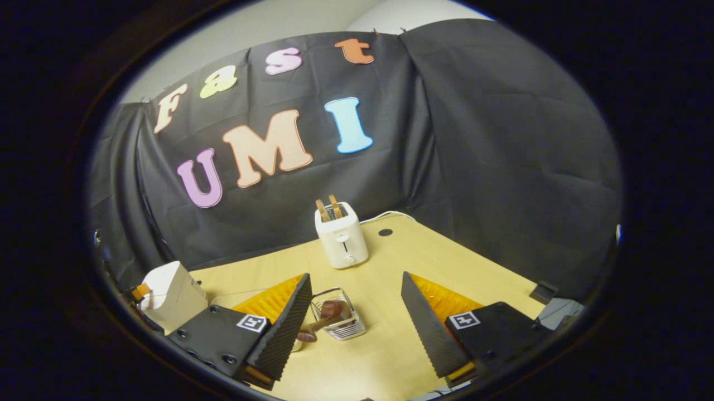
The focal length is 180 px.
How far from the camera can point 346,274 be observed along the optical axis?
51.1 cm

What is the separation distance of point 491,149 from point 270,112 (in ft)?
3.350

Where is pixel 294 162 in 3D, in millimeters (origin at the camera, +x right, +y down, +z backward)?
(-269, -220, -733)

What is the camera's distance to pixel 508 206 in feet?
1.931

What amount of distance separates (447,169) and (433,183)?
12.3 cm

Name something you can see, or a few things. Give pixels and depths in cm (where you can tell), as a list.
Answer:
- cooker [169, 292]
- wire chopstick holder [338, 319]
- wooden table [446, 267]: 44.0 cm
- white toaster [341, 240]: 48.6 cm

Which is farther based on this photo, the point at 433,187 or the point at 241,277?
the point at 433,187

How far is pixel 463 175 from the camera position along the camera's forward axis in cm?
78.5

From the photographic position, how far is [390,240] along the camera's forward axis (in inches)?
26.03

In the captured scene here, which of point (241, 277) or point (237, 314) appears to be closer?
point (237, 314)

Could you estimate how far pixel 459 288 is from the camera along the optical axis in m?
0.347

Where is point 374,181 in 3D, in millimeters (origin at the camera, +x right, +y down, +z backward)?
(90, -133, -827)

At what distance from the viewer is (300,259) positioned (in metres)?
0.636

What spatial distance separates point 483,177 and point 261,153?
1022 millimetres

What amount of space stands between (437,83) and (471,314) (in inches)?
43.02

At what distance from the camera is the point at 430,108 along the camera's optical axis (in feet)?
2.625

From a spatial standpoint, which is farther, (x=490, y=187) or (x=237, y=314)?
(x=490, y=187)

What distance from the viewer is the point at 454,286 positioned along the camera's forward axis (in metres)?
0.359
